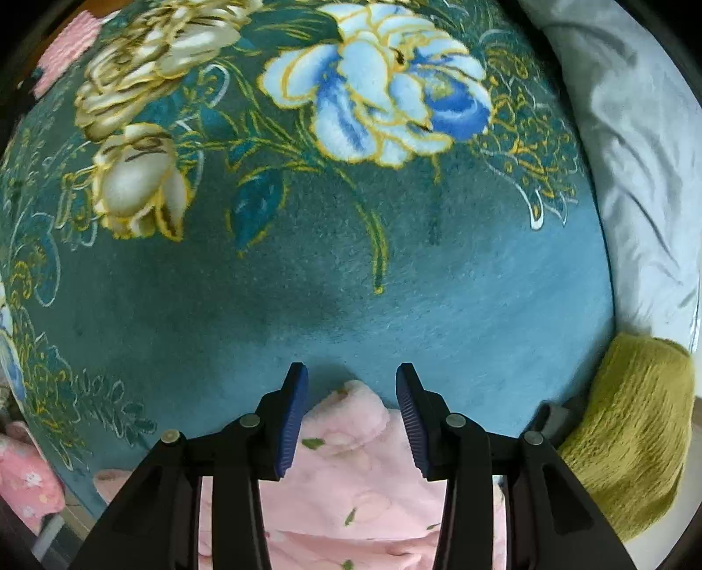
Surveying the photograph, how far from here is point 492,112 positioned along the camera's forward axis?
177mm

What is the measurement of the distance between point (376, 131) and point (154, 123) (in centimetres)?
17.8

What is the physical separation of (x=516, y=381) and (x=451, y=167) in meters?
0.192

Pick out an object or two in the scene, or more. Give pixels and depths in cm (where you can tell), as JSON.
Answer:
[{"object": "pale grey pillow", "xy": [636, 145]}, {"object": "teal plush blanket", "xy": [307, 281], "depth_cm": 17.0}]

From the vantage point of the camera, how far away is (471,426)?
0.071 m

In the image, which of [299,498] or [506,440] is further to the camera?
[299,498]

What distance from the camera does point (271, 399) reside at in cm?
9.0

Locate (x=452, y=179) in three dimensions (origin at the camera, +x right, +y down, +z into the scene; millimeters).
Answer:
(77, -91, 178)

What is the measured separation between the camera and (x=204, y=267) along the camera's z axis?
15.9 centimetres

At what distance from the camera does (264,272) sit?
0.544ft

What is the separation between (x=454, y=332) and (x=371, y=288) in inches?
2.82

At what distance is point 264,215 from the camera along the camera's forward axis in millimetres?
163

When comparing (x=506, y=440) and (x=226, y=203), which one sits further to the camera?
(x=226, y=203)

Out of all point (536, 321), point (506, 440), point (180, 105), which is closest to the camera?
point (506, 440)

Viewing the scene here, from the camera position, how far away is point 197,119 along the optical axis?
0.145 meters

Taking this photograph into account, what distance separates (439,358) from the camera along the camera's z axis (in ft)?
0.620

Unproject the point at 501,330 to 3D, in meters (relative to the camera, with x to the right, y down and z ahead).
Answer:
(0.124, 0.025, 0.196)

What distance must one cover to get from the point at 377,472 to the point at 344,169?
0.202m
